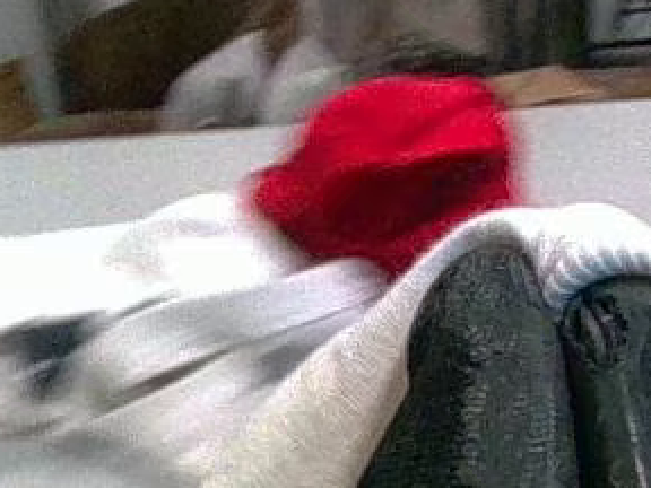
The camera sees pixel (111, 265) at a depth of 48 centimetres.
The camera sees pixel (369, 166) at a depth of 42 centimetres.
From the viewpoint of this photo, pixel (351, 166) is 42 centimetres away.
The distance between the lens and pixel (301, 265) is 45 centimetres.
